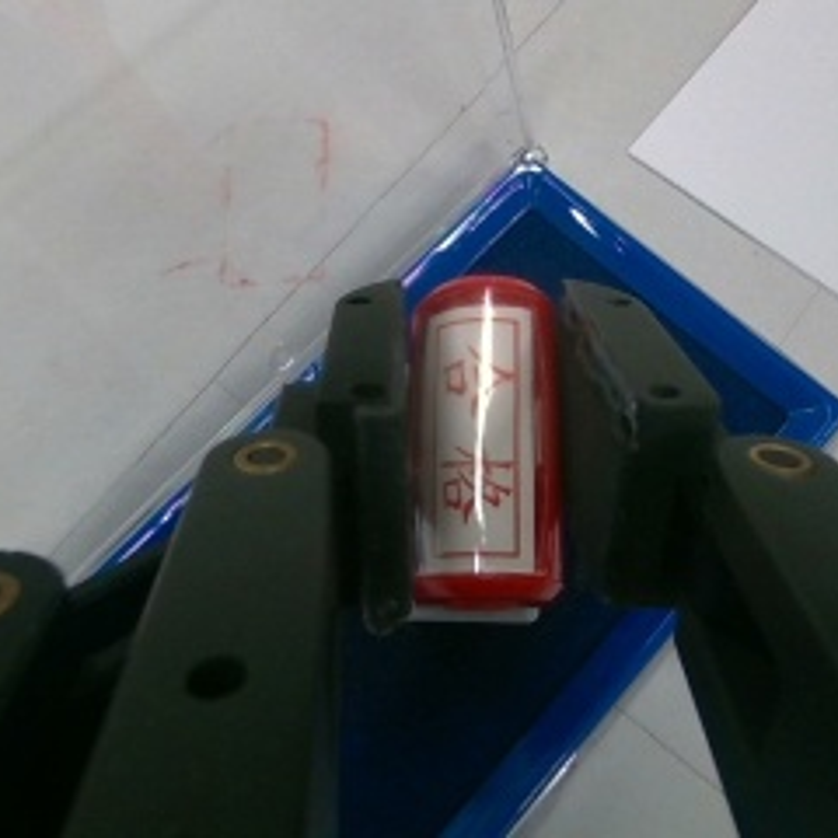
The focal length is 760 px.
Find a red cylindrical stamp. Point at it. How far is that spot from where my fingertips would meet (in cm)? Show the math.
Where the fingertips would meet: pixel (463, 386), depth ≈ 10.8 cm
Red cylindrical stamp: pixel (483, 434), depth ≈ 10.3 cm
Forward = object depth - fingertip depth = 10.3 - 10.8 = -0.5 cm
Right of the fingertips ≈ 0.3 cm
Down from the fingertips ≈ 0.7 cm
Straight-line distance = sqrt(forward^2 + right^2 + down^2) = sqrt((-0.5)^2 + 0.3^2 + 0.7^2) = 0.9 cm
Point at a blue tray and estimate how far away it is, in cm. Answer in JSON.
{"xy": [734, 368], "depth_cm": 14.8}
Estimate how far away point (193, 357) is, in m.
0.17
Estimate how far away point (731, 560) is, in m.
0.07
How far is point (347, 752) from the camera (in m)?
0.13
